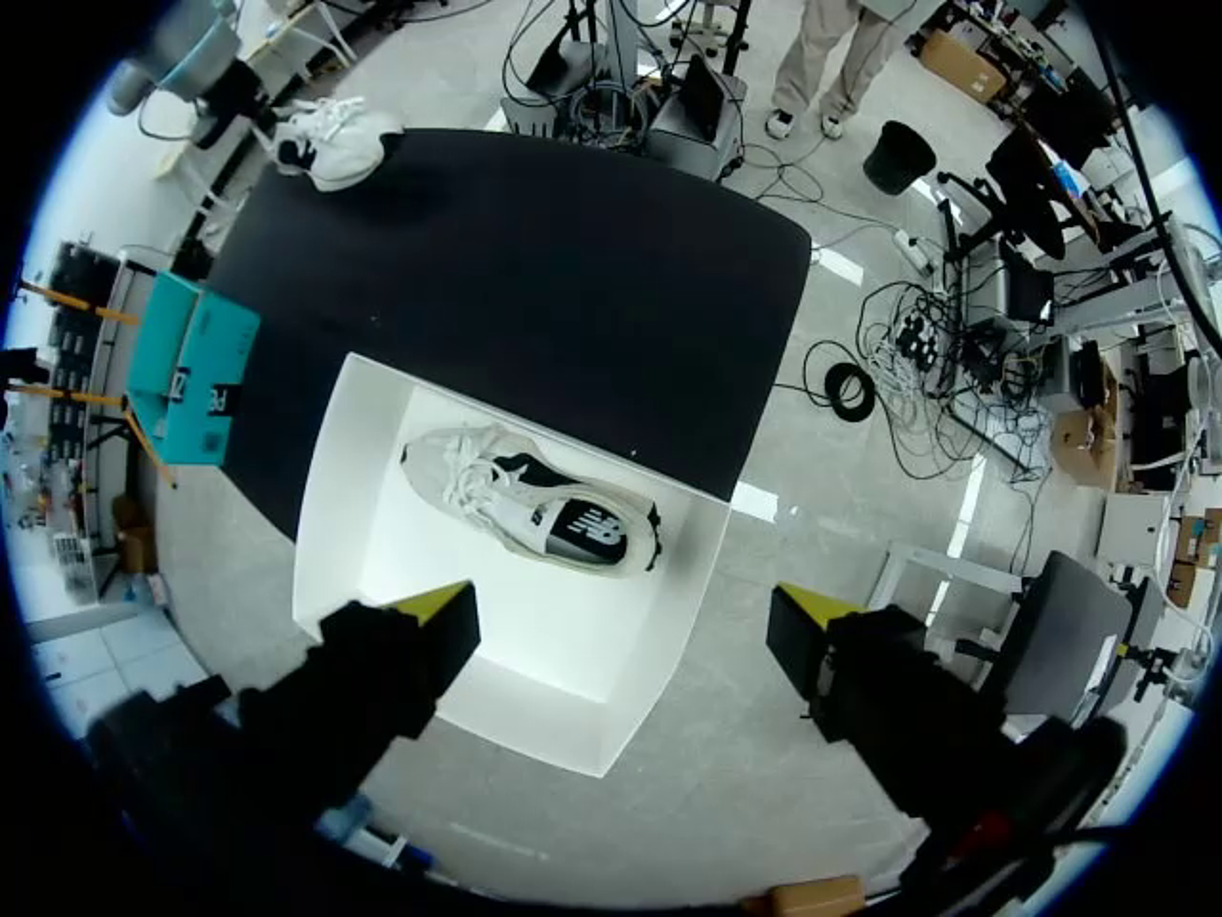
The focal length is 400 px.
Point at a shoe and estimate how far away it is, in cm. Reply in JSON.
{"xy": [485, 476], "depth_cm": 37.3}
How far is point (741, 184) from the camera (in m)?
1.215
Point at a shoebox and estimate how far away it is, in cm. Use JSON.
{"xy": [575, 660], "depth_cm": 44.2}
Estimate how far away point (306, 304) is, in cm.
46.8
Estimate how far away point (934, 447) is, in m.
1.165
